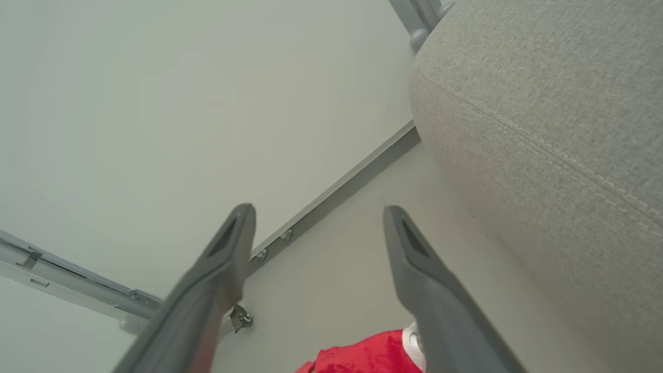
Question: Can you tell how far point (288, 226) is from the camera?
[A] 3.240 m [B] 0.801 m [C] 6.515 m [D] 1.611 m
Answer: B

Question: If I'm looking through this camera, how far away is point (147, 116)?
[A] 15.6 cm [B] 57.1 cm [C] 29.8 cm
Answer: B

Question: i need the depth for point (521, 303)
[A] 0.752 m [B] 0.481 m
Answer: B

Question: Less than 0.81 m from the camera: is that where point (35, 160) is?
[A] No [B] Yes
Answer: B

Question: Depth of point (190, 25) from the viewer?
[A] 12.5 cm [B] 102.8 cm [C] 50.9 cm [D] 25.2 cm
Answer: C

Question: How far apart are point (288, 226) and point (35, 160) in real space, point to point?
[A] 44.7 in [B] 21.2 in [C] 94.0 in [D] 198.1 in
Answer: B

